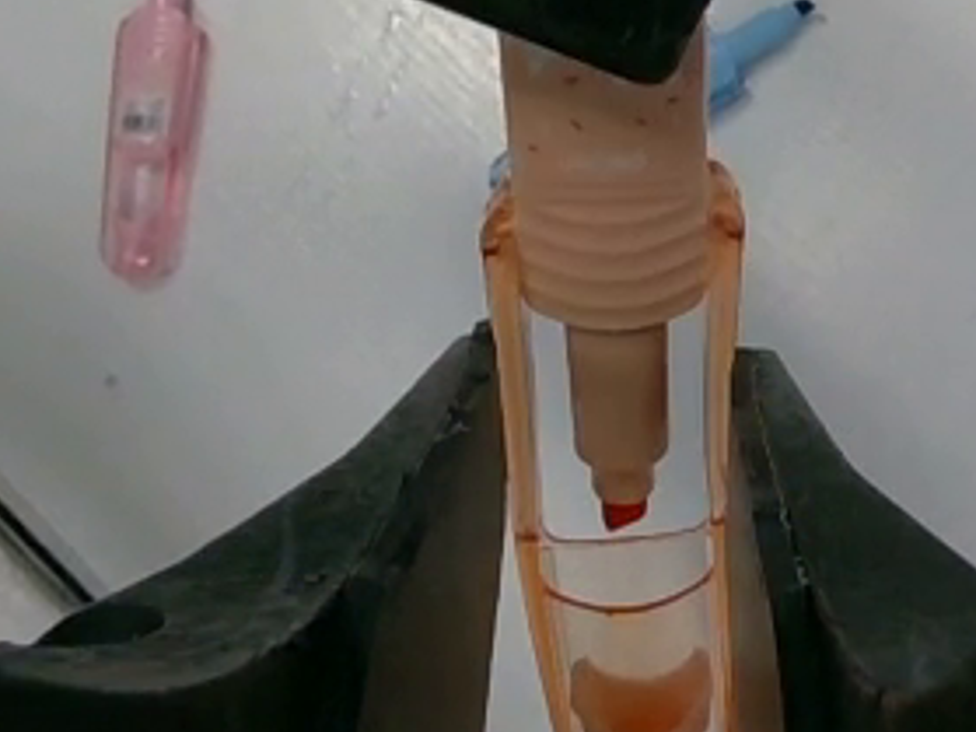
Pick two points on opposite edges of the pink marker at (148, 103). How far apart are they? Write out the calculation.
True size ≈ 2.7 cm
Opposite edges: (113, 100), (200, 109)
Size in the image = √((200 − 113)² + (109 − 100)²) = 87 px
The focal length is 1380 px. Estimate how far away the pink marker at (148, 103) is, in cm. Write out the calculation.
Distance = focal length × true size ÷ size in the image = 1380 × 2.7 ÷ 87 = 42.8 cm
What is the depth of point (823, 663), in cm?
6.9
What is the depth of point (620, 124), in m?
0.131
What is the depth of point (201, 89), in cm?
44.5
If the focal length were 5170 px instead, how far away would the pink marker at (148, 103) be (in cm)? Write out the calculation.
Distance = focal length × true size ÷ size in the image = 5170 × 2.7 ÷ 87 = 160.4 cm
